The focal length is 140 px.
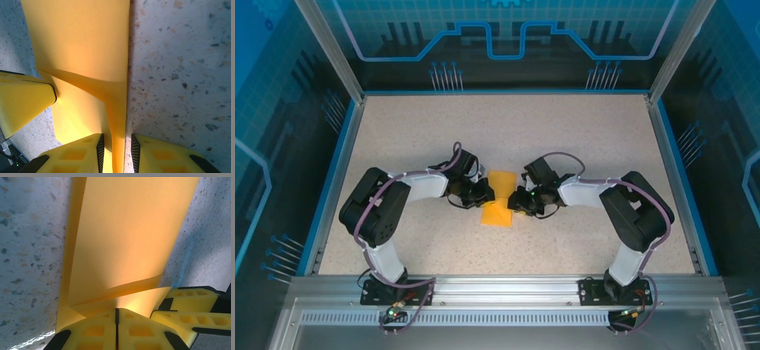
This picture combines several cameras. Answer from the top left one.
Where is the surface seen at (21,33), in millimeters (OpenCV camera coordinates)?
(-94, -54, 139)

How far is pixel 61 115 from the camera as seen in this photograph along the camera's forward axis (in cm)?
14.2

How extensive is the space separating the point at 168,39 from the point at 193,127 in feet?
0.138

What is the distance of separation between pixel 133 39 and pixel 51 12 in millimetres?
66

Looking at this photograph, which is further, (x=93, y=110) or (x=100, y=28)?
(x=93, y=110)

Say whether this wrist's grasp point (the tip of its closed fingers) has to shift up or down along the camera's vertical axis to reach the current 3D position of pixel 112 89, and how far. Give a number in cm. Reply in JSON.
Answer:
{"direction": "up", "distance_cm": 3.3}

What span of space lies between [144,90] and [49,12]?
0.085 m

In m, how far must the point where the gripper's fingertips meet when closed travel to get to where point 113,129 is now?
0.008

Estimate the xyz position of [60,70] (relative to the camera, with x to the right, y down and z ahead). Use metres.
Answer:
(-0.044, -0.014, 0.111)

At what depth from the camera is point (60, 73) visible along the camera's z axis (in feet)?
0.367

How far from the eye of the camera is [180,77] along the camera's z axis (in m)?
0.061

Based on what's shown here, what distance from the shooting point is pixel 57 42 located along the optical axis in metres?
0.103

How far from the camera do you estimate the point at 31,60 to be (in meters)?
0.146

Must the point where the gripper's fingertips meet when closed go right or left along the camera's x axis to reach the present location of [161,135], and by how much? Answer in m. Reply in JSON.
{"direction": "right", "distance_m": 0.024}

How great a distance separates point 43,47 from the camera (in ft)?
0.381

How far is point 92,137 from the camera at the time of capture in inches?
3.24

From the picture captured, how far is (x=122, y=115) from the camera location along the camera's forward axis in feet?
0.294

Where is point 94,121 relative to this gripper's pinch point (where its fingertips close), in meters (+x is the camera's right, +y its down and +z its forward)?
(-0.018, -0.010, 0.013)

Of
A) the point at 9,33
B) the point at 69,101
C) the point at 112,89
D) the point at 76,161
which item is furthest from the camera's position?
the point at 9,33

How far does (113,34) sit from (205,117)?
0.191ft

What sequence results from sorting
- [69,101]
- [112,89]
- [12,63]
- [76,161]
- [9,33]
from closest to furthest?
[76,161] → [112,89] → [69,101] → [9,33] → [12,63]

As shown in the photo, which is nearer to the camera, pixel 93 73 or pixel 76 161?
pixel 76 161

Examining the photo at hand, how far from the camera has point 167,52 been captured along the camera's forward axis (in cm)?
6.1

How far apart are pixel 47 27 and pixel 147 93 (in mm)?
87

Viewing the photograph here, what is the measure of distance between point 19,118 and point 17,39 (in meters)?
0.103

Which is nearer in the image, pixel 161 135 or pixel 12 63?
pixel 161 135

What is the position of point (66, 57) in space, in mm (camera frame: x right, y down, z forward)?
(-36, -22, 102)
